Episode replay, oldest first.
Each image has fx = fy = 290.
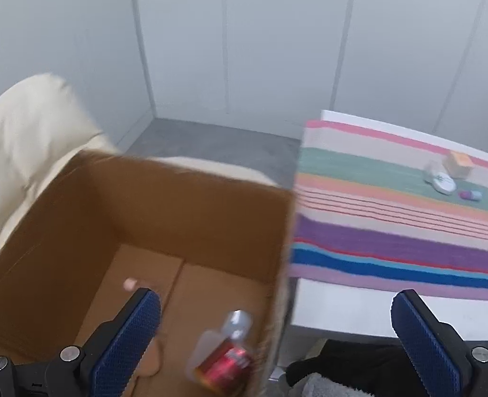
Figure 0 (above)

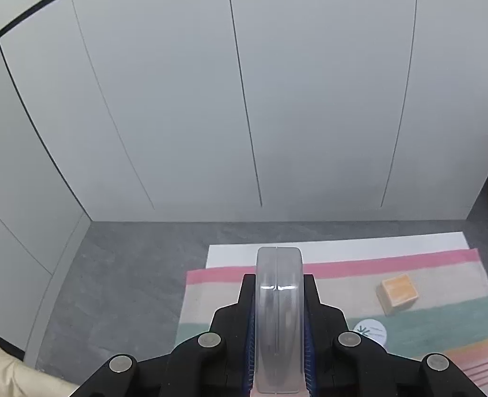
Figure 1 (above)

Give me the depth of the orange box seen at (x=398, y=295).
About 0.394 meters

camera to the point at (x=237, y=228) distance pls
About 1.191 meters

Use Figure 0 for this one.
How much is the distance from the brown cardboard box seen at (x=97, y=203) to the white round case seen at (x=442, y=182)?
About 0.661 meters

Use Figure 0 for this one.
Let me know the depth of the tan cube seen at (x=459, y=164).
About 0.515 meters

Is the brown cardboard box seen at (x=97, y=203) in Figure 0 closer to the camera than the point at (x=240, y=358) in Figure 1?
No

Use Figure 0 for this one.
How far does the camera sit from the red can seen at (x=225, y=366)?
About 0.293 meters

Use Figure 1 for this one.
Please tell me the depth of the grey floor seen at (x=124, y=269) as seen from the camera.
About 1.128 meters

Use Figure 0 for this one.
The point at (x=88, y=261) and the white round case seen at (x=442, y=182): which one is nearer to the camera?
The point at (x=88, y=261)

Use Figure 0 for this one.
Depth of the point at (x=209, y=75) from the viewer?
About 1.224 meters

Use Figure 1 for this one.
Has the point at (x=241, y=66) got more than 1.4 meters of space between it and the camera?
No

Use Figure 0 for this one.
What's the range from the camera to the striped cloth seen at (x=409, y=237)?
About 0.451 meters

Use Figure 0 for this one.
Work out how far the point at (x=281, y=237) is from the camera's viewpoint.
About 0.354 meters

